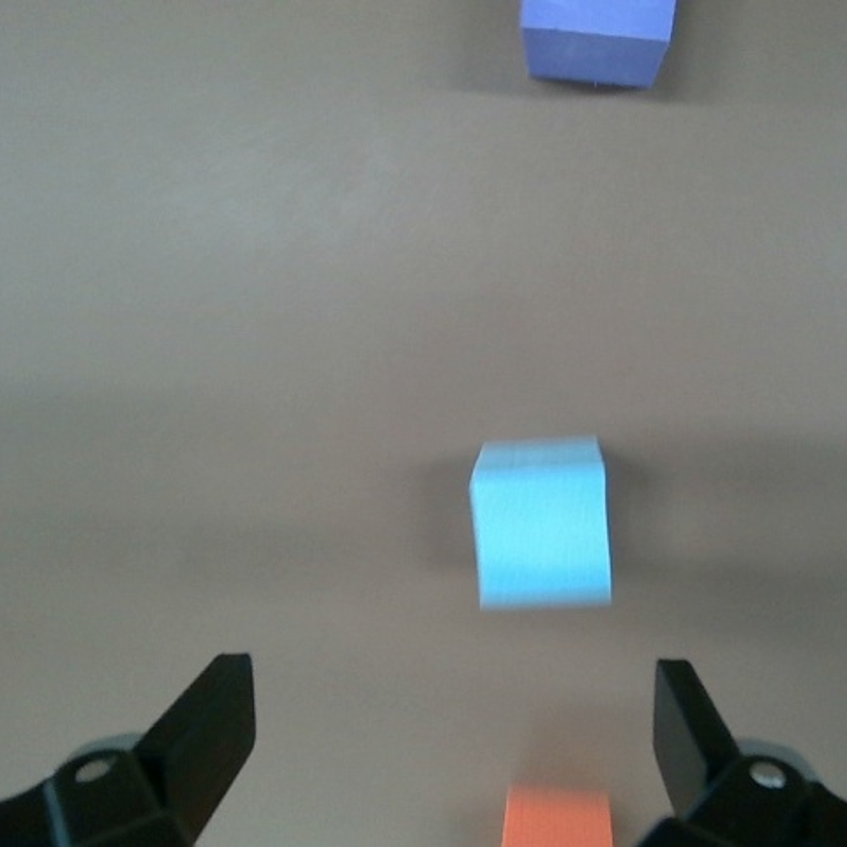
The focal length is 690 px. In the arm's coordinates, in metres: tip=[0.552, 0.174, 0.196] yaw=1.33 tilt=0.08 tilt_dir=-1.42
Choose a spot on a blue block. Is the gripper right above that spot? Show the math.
Blue block: at (540, 523)
Spot straight below the gripper: (502, 515)
Error right in the picture ≈ 0.016 m
Error up in the picture ≈ -0.004 m
Picture right, in the arm's axes = (cos(yaw), sin(yaw)) = (cos(1.33), sin(1.33)) = (0.238, 0.971)
Picture up, in the arm's axes = (-sin(yaw), cos(yaw)) = (-0.971, 0.238)
Move = error right * picture right + error up * picture up = 0.016 * (0.238, 0.971) + (-0.004) * (-0.971, 0.238) = (0.008, 0.015) m
Target = tip + move = (0.552, 0.174) + (0.008, 0.015) = (0.560, 0.189) m
Length of the move = sqrt(0.008^2 + 0.015^2) = 0.017 m
Lined up (within 0.02 m)? 0.017 < 0.02, so yes
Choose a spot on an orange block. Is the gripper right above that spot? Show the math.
Orange block: at (558, 819)
Spot straight below the gripper: (502, 515)
Error right in the picture ≈ 0.024 m
Error up in the picture ≈ -0.192 m
Picture right, in the arm's axes = (cos(yaw), sin(yaw)) = (cos(1.33), sin(1.33)) = (0.238, 0.971)
Picture up, in the arm's axes = (-sin(yaw), cos(yaw)) = (-0.971, 0.238)
Move = error right * picture right + error up * picture up = 0.024 * (0.238, 0.971) + (-0.192) * (-0.971, 0.238) = (0.192, -0.022) m
Target = tip + move = (0.552, 0.174) + (0.192, -0.022) = (0.744, 0.152) m
Length of the move = sqrt(0.192^2 + (-0.022)^2) = 0.193 m
Lined up (within 0.02 m)? 0.193 >= 0.02, so no
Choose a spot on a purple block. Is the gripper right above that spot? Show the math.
Purple block: at (595, 39)
Spot straight below the gripper: (502, 515)
Error right in the picture ≈ 0.041 m
Error up in the picture ≈ 0.195 m
Picture right, in the arm's axes = (cos(yaw), sin(yaw)) = (cos(1.33), sin(1.33)) = (0.238, 0.971)
Picture up, in the arm's axes = (-sin(yaw), cos(yaw)) = (-0.971, 0.238)
Move = error right * picture right + error up * picture up = 0.041 * (0.238, 0.971) + 0.195 * (-0.971, 0.238) = (-0.180, 0.086) m
Target = tip + move = (0.552, 0.174) + (-0.180, 0.086) = (0.372, 0.260) m
Length of the move = sqrt((-0.180)^2 + 0.086^2) = 0.199 m
Lined up (within 0.02 m)? 0.199 >= 0.02, so no
